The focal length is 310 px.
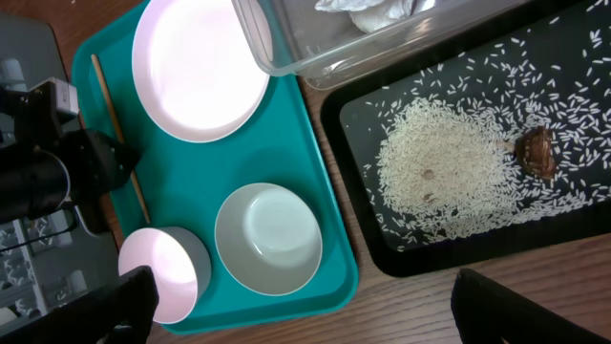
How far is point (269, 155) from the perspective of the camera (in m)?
0.356

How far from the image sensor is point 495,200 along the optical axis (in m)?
0.288

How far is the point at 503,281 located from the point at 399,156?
0.158 m

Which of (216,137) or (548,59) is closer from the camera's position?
(548,59)

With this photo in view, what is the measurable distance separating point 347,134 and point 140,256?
1.014 feet

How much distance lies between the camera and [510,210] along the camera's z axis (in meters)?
0.286

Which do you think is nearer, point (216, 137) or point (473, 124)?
point (473, 124)

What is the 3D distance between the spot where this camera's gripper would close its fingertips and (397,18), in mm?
241

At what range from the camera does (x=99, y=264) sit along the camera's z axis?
43.1 cm

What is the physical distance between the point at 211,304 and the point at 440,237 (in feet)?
0.982

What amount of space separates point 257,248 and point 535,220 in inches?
11.29

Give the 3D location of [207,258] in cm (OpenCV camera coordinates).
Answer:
(-12.0, 11.1, 39.1)

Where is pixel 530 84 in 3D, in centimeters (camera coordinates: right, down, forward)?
(20.0, -7.6, 26.9)

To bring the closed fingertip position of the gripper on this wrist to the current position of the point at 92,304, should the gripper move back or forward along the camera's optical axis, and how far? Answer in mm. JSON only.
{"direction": "back", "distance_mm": 26}

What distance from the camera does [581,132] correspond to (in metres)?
0.262

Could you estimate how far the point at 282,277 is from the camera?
349mm

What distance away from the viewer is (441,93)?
0.293m

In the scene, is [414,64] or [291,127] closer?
[414,64]

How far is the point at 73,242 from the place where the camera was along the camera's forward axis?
40.6 centimetres

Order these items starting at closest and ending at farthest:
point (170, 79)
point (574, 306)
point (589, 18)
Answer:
point (589, 18) → point (574, 306) → point (170, 79)

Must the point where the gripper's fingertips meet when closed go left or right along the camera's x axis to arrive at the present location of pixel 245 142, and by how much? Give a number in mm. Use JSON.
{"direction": "left", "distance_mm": 67}

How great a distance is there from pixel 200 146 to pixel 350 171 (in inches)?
7.43

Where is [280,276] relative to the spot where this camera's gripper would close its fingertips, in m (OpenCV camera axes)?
(-0.025, 0.085, 0.256)

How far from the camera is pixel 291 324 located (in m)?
0.379

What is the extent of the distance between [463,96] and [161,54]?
1.122 ft

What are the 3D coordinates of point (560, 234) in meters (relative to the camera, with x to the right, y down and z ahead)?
(0.222, 0.055, 0.263)

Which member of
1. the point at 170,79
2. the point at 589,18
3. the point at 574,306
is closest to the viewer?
the point at 589,18
